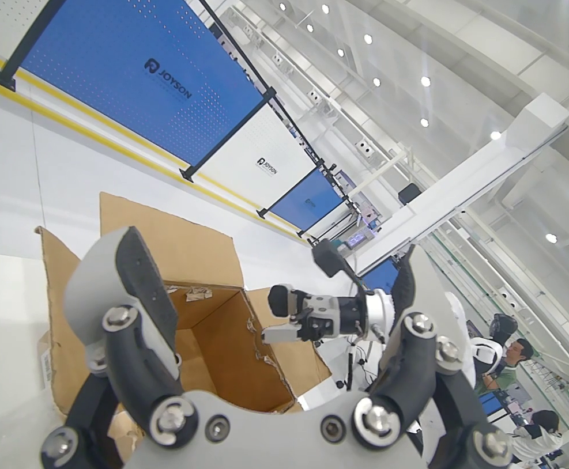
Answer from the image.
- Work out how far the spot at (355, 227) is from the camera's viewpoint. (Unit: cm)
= 622.6
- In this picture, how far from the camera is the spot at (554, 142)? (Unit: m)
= 6.288
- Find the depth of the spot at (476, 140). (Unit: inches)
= 284.2
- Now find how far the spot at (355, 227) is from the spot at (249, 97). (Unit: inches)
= 174.4
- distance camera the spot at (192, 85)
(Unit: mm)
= 2043
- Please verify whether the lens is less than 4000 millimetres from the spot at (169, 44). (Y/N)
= Y
